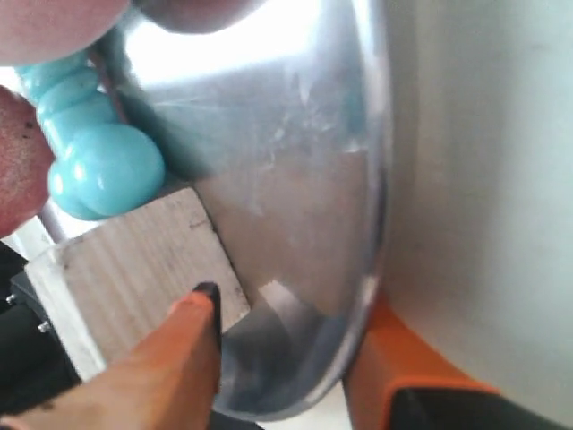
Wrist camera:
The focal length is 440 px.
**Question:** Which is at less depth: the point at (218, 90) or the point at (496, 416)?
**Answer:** The point at (496, 416)

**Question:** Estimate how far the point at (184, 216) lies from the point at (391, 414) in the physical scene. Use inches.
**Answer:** About 4 in

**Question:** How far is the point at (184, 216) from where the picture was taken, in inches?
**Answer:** About 6 in

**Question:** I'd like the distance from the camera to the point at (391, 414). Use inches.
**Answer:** About 3 in

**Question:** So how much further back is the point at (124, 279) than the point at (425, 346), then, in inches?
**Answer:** About 2 in

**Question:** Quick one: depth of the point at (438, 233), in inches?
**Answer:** About 4 in

